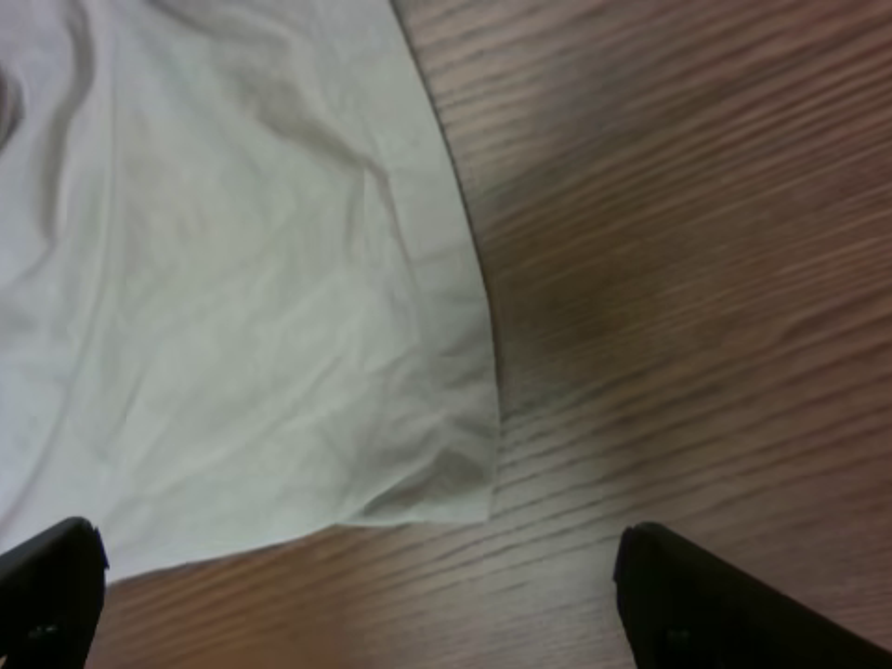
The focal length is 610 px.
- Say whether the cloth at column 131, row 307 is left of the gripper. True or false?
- True
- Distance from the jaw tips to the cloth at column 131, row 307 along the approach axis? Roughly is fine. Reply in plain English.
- The gripper's remaining advance to be level with the cloth at column 131, row 307 is 193 mm.
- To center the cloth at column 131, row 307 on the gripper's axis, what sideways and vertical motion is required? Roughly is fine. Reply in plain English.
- The in-plane displacement from the gripper axis to the cloth at column 131, row 307 amounts to 110 mm left and 37 mm down.
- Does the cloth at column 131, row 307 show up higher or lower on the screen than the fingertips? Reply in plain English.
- The cloth at column 131, row 307 is higher in the photo.
